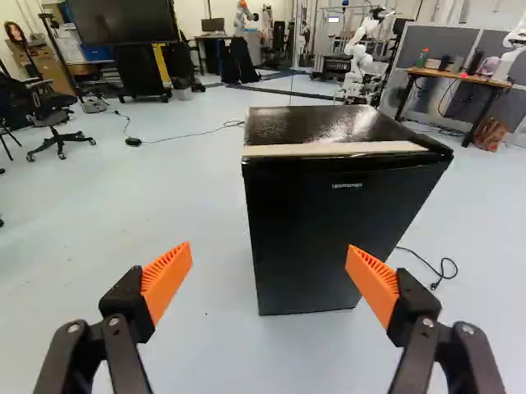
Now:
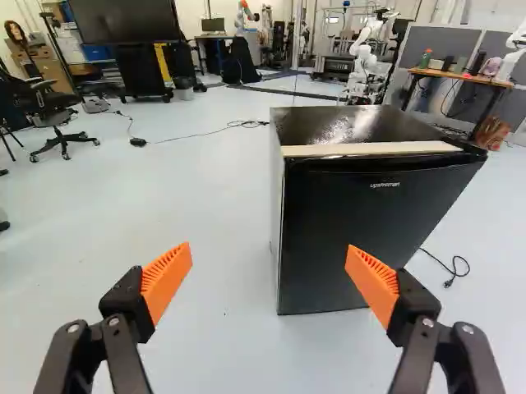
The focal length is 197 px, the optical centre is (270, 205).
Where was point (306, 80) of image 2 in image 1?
[305, 80]
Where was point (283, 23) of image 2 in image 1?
[283, 23]
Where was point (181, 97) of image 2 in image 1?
[179, 97]
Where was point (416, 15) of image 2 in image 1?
[417, 14]
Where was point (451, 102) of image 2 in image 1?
[449, 102]
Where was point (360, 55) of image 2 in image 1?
[355, 55]
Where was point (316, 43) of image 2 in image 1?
[317, 43]
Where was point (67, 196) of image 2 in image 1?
[61, 195]
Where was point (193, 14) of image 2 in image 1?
[193, 14]
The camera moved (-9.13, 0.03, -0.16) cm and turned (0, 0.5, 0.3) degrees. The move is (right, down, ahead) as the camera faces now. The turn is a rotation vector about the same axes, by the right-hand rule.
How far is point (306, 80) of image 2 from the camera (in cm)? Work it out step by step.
Same point in image 1: (305, 80)
Lens distortion: small
Without the rotation = (305, 80) rotated by (0, -0.5, -0.3) degrees = (303, 80)
Disparity in x = 303 - 306 = -3 px, too small to triangulate
Depth by eye ≈ 591.4 cm
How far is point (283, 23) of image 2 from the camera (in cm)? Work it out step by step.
Same point in image 1: (283, 23)
Lens distortion: small
Without the rotation = (283, 23) rotated by (0, -0.5, -0.3) degrees = (280, 23)
Disparity in x = 280 - 283 = -3 px, too small to triangulate
Depth by eye ≈ 664.7 cm
